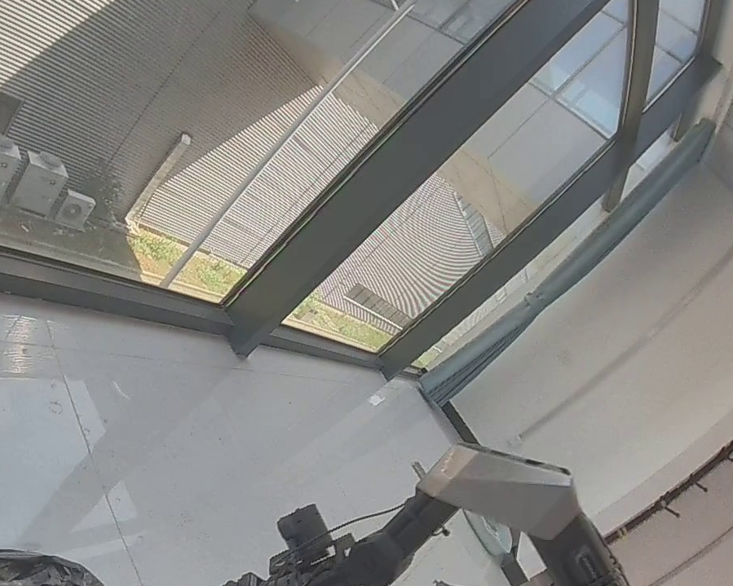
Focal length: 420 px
At what distance from the camera does the spot at (96, 94) appear? In meters, please. 0.66 m.
Estimate the distance from the camera to the spot at (516, 400). In meters, please. 3.32 m.
What distance is the spot at (446, 208) from the camera at? In meters, please. 1.92 m.
Which is closer: the spot at (348, 288), the spot at (238, 126)? The spot at (238, 126).
For the log: distance between the spot at (96, 94) and the spot at (348, 288)? In meters, please. 1.29 m.
